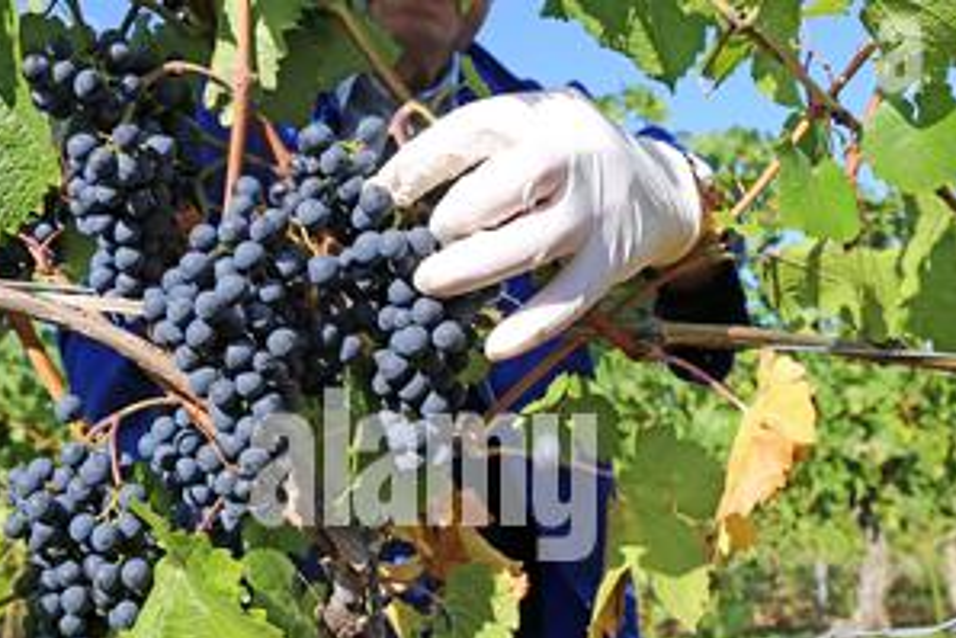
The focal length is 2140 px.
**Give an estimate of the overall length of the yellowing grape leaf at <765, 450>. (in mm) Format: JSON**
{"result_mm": 105}

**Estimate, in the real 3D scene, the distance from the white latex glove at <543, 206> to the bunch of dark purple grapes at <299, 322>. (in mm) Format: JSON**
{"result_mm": 143}

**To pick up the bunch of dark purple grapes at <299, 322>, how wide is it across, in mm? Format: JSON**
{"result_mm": 144}

